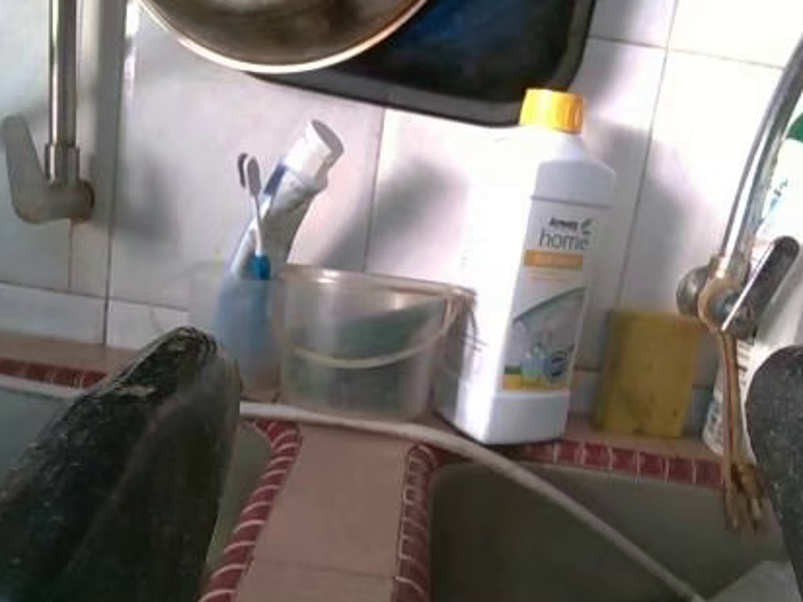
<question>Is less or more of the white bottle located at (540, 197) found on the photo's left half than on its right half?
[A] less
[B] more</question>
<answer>[A] less</answer>
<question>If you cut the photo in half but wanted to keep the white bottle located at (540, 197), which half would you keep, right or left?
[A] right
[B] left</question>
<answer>[A] right</answer>
